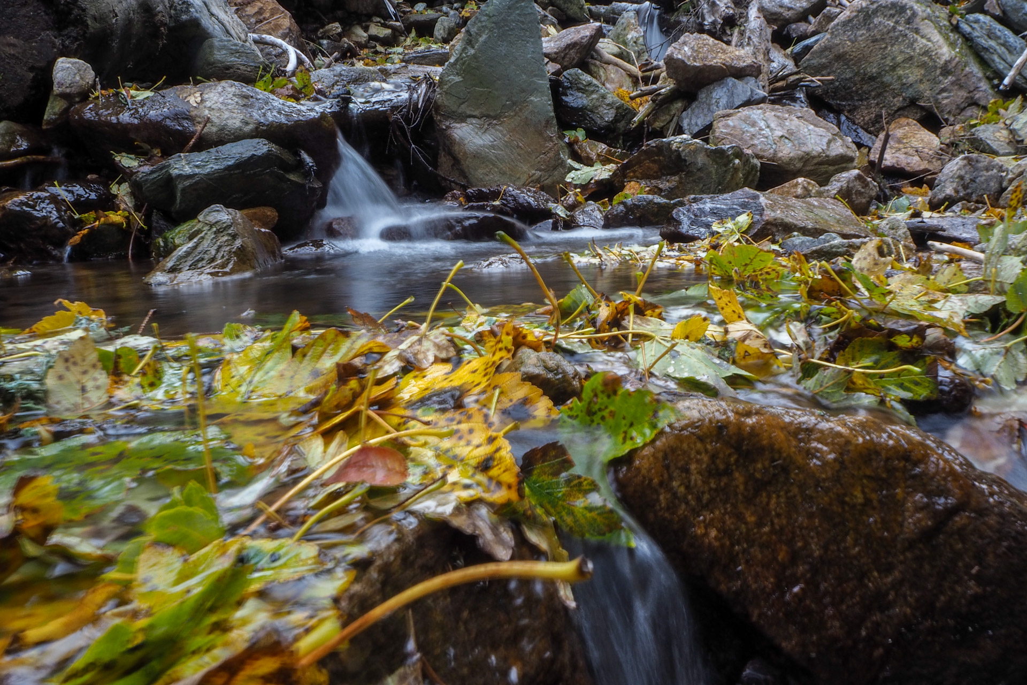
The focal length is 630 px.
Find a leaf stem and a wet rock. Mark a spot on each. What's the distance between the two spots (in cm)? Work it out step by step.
Leaf stem: at (449, 581), depth: about 22.7 cm
Wet rock: at (218, 116), depth: about 139.7 cm
Offset across the image: about 86.0 cm
Depth offset = 139.7 - 22.7 = 117.0 cm
Distance = sqrt(offset across the image^2 + depth offset^2) = sqrt(86.0^2 + 117.0^2) = 145.2 cm
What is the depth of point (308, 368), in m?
0.373
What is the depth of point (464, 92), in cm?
190.7
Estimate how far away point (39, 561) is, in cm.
26.7
